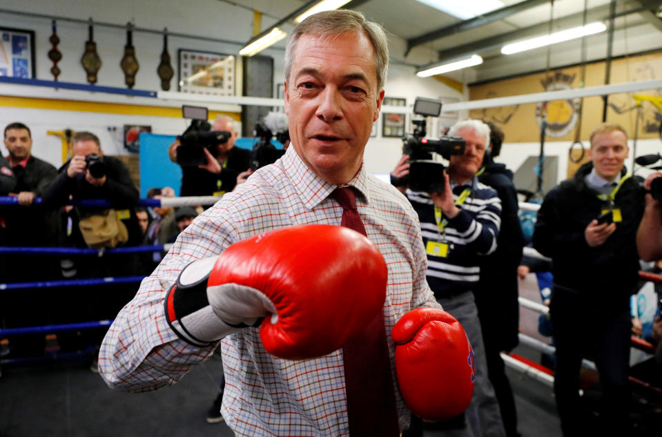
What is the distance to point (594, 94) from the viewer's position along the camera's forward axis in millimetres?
2348

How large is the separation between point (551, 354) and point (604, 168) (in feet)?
4.05

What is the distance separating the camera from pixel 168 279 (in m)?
0.70

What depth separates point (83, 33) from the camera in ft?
22.6

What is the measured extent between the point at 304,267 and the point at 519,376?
2834mm

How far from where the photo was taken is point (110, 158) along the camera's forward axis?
2.76 m

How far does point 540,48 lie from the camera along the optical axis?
864 centimetres

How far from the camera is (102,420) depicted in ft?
7.45

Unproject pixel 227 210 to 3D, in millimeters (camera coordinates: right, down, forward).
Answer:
(-189, -14, 792)

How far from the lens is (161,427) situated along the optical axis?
2229 millimetres

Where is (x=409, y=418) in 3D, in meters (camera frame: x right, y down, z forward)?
(0.18, 0.46, 1.01)

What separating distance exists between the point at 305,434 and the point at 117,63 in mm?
7852

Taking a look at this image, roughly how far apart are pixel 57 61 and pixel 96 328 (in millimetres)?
5549

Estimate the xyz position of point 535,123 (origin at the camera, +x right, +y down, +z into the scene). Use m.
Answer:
(4.36, -2.03, 9.24)

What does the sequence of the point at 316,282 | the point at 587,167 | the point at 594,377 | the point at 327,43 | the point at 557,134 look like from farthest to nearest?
the point at 557,134 > the point at 594,377 > the point at 587,167 > the point at 327,43 > the point at 316,282

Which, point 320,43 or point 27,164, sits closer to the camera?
point 320,43

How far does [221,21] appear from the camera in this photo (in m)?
7.87

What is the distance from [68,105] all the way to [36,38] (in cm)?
106

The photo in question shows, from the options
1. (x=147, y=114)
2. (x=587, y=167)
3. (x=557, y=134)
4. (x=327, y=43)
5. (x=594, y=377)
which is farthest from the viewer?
(x=557, y=134)

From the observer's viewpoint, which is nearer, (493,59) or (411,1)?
(411,1)

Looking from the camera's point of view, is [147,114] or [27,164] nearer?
[27,164]

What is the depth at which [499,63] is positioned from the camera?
31.9 ft

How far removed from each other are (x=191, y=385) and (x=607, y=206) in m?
2.51
